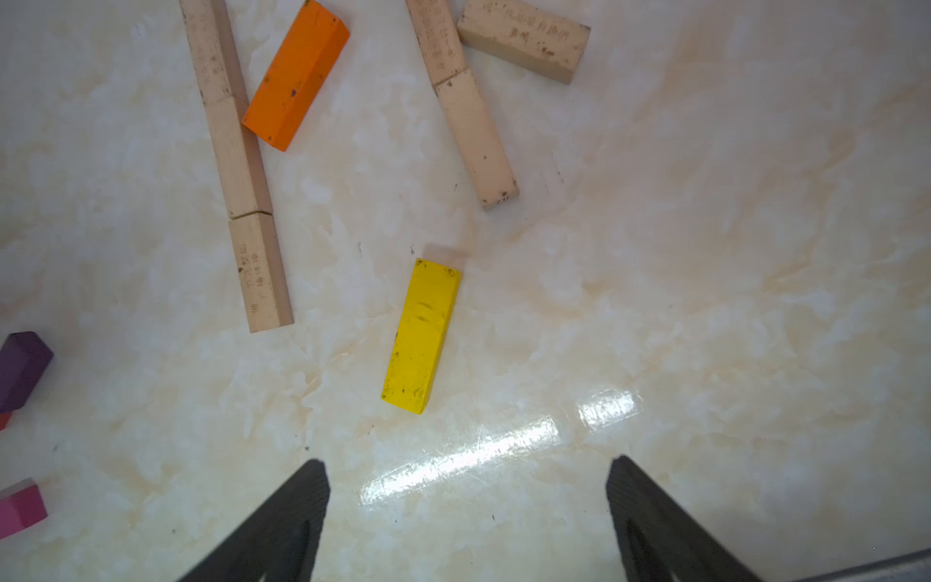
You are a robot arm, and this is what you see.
Question: Which way would you flick the yellow block @ (434, 280), right or left from the camera's view, to widen its gap to the wooden block @ (266, 299)?
Answer: Right.

Question: Reading this image like a line of Arabic text, which would you reach first, the yellow block @ (434, 280) or the wooden block @ (266, 299)?
Answer: The yellow block.

